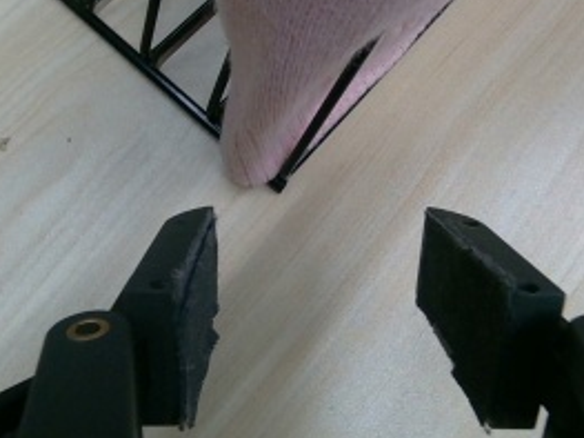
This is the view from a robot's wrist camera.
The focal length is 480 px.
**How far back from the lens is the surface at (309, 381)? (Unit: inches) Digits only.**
6.2

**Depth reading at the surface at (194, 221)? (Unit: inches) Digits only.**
4.0

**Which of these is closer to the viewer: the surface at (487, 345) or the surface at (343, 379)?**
surface at (487, 345)

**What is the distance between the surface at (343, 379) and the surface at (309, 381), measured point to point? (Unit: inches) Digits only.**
0.4

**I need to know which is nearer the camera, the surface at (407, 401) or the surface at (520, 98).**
surface at (407, 401)

